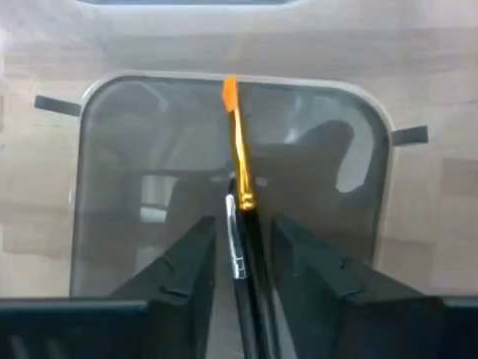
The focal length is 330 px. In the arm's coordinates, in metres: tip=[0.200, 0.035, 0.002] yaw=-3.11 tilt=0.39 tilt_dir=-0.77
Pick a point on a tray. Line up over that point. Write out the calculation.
Tray: at (130, 199)
Where the gripper would land: (257, 225)
Gap right in the picture ≈ -0.054 m
Gap up in the picture ≈ 0.007 m
Picture right, in the arm's axes = (cos(yaw), sin(yaw)) = (cos(-3.11), sin(-3.11)) = (-1.000, -0.032)
Picture up, in the arm's axes = (-sin(yaw), cos(yaw)) = (0.032, -1.000)
Move = gap right × picture right + gap up × picture up = -0.054 × (-1.000, -0.032) + 0.007 × (0.032, -1.000) = (0.054, -0.005) m
New position = tip + move = (0.200, 0.035) + (0.054, -0.005) = (0.254, 0.030) m
Distance to move = √(0.054² + (-0.005)²) = 0.054 m
Lined up before the move (within 0.02 m)? 0.054 ≥ 0.02, so no
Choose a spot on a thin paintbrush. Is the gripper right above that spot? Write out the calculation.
Thin paintbrush: at (235, 150)
Where the gripper would land: (257, 225)
Gap right in the picture ≈ -0.009 m
Gap up in the picture ≈ 0.027 m
Picture right, in the arm's axes = (cos(yaw), sin(yaw)) = (cos(-3.11), sin(-3.11)) = (-1.000, -0.032)
Picture up, in the arm's axes = (-sin(yaw), cos(yaw)) = (0.032, -1.000)
Move = gap right × picture right + gap up × picture up = -0.009 × (-1.000, -0.032) + 0.027 × (0.032, -1.000) = (0.010, -0.027) m
New position = tip + move = (0.200, 0.035) + (0.010, -0.027) = (0.210, 0.008) m
Distance to move = √(0.010² + (-0.027)²) = 0.029 m
Lined up (within 0.02 m)? 0.029 ≥ 0.02, so no
